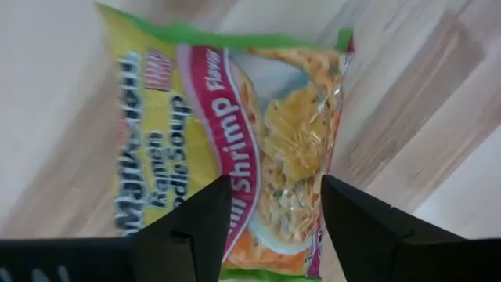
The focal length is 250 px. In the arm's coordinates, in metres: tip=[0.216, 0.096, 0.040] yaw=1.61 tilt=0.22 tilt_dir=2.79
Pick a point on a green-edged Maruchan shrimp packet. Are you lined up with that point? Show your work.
Green-edged Maruchan shrimp packet: at (235, 134)
Going straight down, the gripper lands at: (275, 186)
Gap right in the image: about -0.017 m
Gap up in the image: about 0.024 m
Image right, in the arm's axes = (cos(yaw), sin(yaw)) = (cos(1.61), sin(1.61)) = (-0.039, 0.999)
Image up, in the arm's axes = (-sin(yaw), cos(yaw)) = (-0.999, -0.039)
Move = gap right * image right + gap up * image up = -0.017 * (-0.039, 0.999) + 0.024 * (-0.999, -0.039) = (-0.023, -0.018) m
Target = tip + move = (0.216, 0.096) + (-0.023, -0.018) = (0.193, 0.078) m
Length of the move = sqrt((-0.023)^2 + (-0.018)^2) = 0.029 m
Lined up (within 0.02 m)? 0.029 >= 0.02, so no
